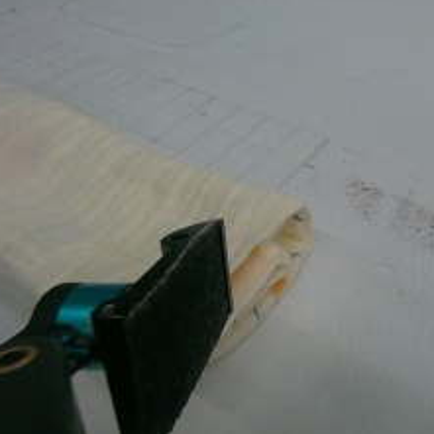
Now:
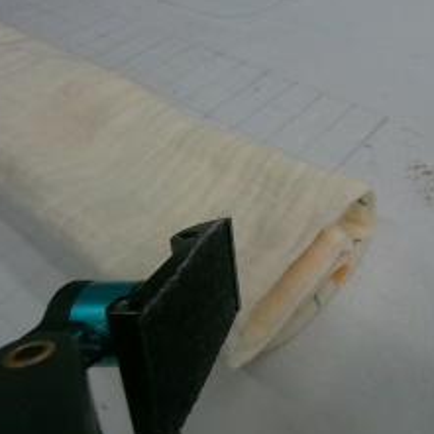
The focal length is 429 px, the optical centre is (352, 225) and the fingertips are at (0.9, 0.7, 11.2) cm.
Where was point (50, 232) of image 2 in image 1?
out of view
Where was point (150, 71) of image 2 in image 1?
[96, 99]
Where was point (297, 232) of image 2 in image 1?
[232, 250]
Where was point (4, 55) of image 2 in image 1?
out of view
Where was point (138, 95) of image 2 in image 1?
[80, 123]
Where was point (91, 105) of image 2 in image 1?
[32, 135]
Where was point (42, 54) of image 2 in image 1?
out of view
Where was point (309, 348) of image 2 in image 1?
[249, 359]
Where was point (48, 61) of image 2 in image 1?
out of view
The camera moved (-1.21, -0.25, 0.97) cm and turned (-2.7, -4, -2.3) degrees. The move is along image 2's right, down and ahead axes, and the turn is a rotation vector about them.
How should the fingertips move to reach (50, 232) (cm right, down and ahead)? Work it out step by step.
Match in image 1: out of view, so can't triangulate
Depth by eye ≈ 15.3 cm
Right of the camera = (x − centre x) × depth ÷ focal length = (50 − 352) × 15.3 ÷ 429 = -10.8 cm
Down from the camera = (y − centre y) × depth ÷ focal length = (232 − 225) × 15.3 ÷ 429 = 0.2 cm
From the fingertips = (right, down, depth) − fingertips = (-10.8, 0.2, 15.3) − (0.9, 0.7, 11.2) = (-11.7, -0.5, 4.1) cm
Between the fingers? no
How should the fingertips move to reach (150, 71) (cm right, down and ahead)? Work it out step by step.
Match in image 1: (96, 99)
Lens distortion: small
With the camera's turn undone = (96, 99) rotated by (2.7, 4, 2.3) degrees = (137, 73)
Parallax in x = 137 − 150 = -13 px
Pixels from centre = 137 − 352 = -215 px
Depth = (focal length × move right − pixels from centre × move ahead) ÷ parallax = (429 × (-1.21) − (-215) × 0.97) ÷ (-13) = (-519.09 − (-208.55)) ÷ (-13) = -310.54 ÷ (-13) = 23.9 cm
Right of the camera ≈ -11.4 cm
Down from the camera ≈ -8.6 cm
From the fingertips = (right, down, depth) − fingertips = (-11.4, -8.6, 23.9) − (0.9, 0.7, 11.2) = (-12.3, -9.3, 12.7) cm
Between the fingers? no
